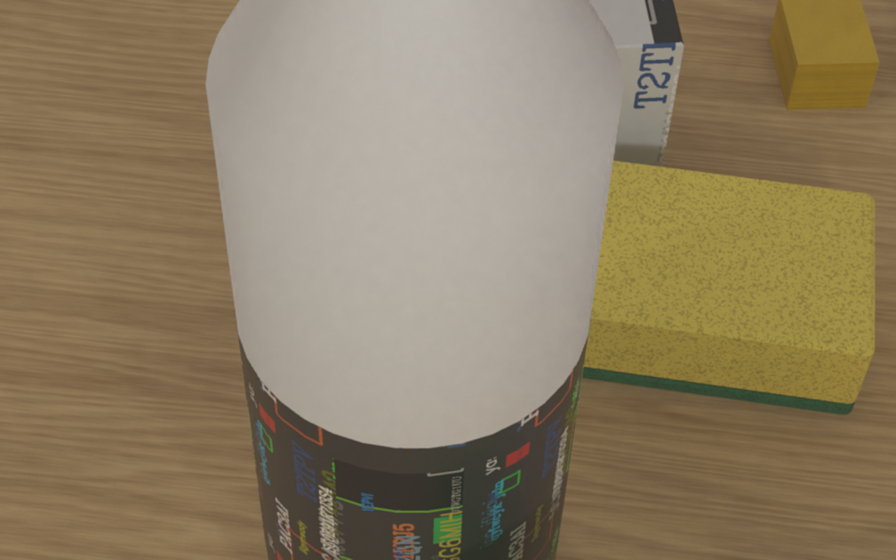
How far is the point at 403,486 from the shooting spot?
15.82 inches

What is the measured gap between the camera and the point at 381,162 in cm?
32.2

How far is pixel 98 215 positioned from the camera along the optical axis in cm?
63.3

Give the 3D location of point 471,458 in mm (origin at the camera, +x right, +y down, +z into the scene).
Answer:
(6, 42, 396)

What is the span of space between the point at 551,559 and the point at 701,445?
0.358 feet

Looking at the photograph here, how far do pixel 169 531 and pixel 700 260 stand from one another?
0.201 metres

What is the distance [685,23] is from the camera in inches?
27.75

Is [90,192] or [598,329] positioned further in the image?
[90,192]

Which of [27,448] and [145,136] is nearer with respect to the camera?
[27,448]

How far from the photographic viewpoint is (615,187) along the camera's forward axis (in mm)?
596

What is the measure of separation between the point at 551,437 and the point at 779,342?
16.6cm

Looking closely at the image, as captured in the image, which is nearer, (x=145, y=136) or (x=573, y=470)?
(x=573, y=470)

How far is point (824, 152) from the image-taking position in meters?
0.661

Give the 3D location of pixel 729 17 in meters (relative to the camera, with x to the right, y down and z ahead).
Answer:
(0.119, -0.111, 0.708)

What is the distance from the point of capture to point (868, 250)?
1.904 feet

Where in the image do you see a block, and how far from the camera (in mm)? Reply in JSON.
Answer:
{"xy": [823, 54], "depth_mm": 658}

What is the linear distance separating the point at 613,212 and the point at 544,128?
0.263 m

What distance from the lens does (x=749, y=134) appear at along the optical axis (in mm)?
666
